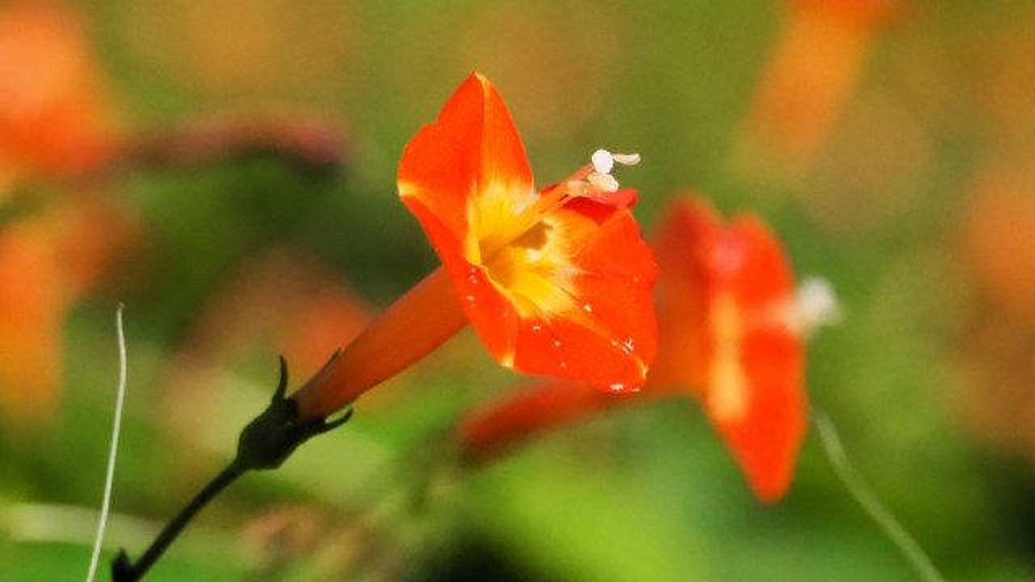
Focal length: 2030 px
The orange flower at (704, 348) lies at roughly 13.6 cm from the camera.
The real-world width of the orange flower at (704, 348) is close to 2.0 cm.
